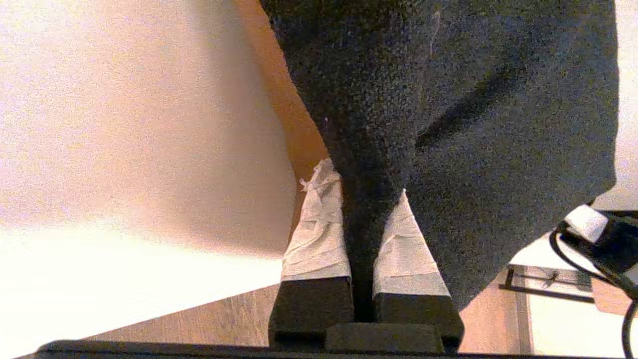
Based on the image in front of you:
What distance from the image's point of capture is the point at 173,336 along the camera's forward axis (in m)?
0.609

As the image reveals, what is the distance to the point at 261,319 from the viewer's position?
74.6 centimetres

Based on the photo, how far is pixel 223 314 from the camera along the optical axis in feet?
2.225
